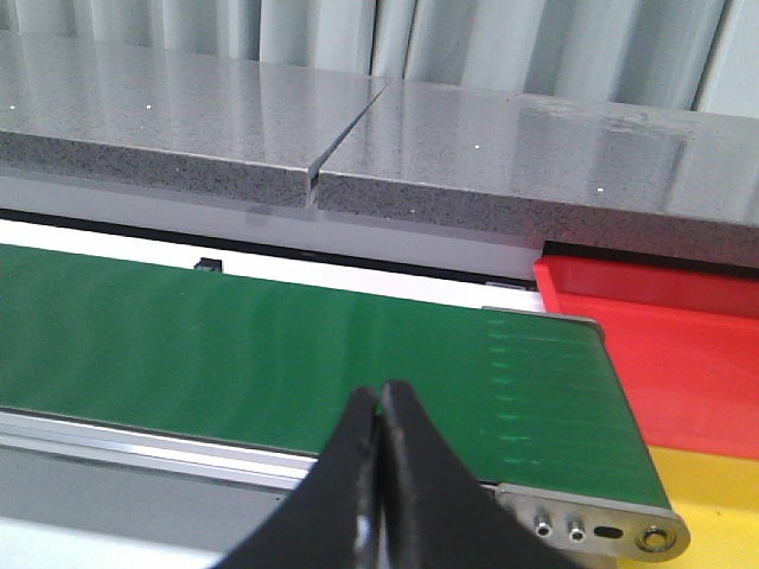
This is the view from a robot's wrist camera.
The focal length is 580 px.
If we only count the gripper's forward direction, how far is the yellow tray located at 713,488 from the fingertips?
Around 6.9 inches forward.

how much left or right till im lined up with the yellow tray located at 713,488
7.4 inches right to line up with the yellow tray located at 713,488.

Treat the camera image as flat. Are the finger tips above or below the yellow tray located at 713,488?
The finger tips appear above the yellow tray located at 713,488 in the camera image.

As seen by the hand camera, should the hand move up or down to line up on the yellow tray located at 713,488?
It has to go down to point at the yellow tray located at 713,488.

